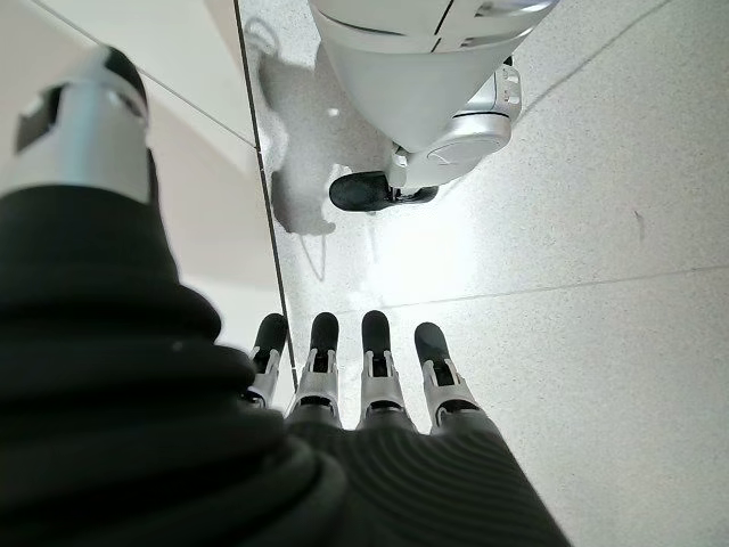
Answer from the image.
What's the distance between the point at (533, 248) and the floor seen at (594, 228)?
A straight line from the point at (533, 248) to the floor seen at (594, 228) would be 10.4 cm long.

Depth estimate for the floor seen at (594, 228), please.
The range from the camera to the floor seen at (594, 228) is 61.9 cm.

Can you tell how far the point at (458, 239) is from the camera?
The z-distance from the camera to the point at (458, 239) is 62.3 cm.

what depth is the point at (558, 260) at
The range from the camera to the point at (558, 260) is 62.1 cm.

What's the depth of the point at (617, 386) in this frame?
The point at (617, 386) appears at a camera distance of 62.9 cm.

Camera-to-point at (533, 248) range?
The estimated depth of the point at (533, 248) from the camera is 62.1 cm.

